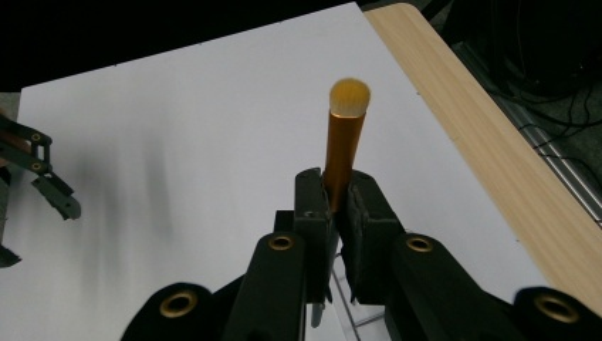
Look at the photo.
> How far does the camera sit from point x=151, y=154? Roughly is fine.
37 centimeters.
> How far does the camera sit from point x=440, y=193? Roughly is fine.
33 centimeters.
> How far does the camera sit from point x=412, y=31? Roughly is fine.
47 centimeters.
